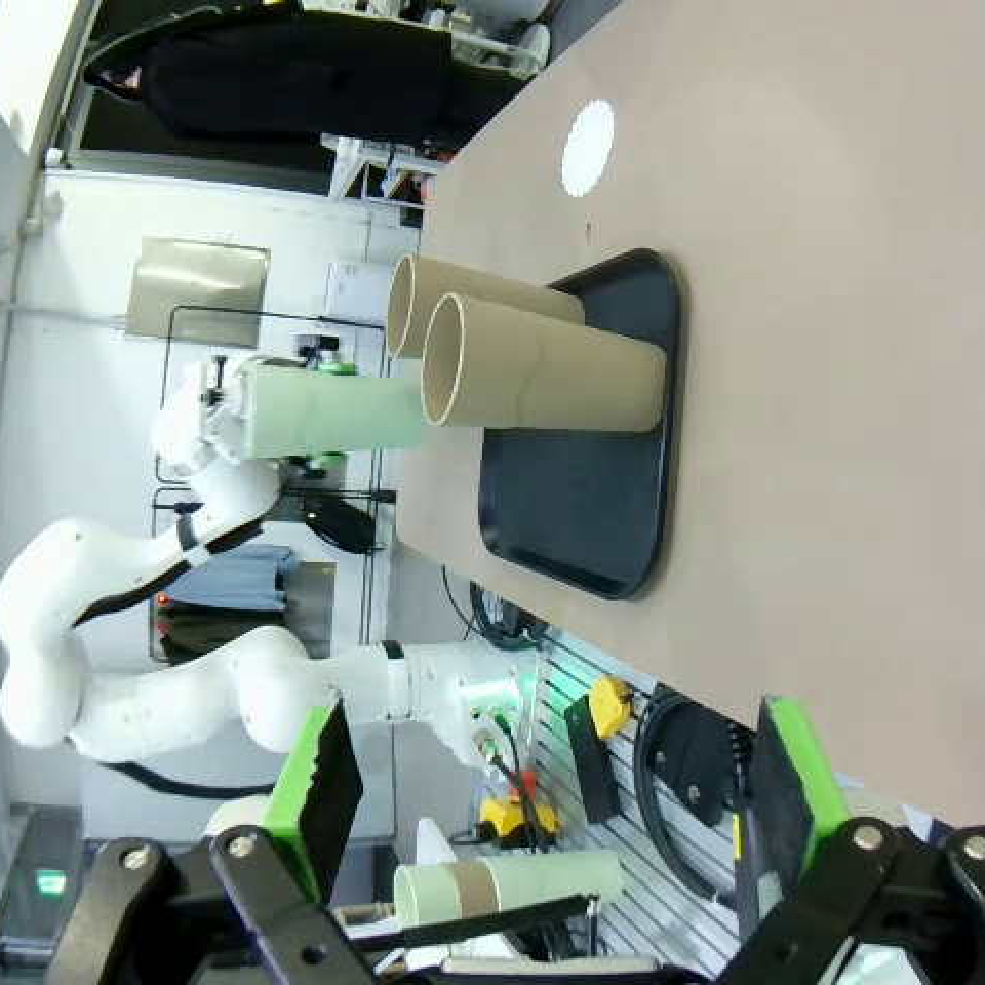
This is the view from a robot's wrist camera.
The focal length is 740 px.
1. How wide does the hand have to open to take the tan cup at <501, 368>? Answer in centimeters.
7.1
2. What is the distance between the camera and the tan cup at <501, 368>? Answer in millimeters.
444
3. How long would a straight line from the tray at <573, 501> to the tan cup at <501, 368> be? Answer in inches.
8.3
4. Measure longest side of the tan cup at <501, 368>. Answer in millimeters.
166
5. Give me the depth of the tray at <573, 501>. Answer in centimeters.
63.3
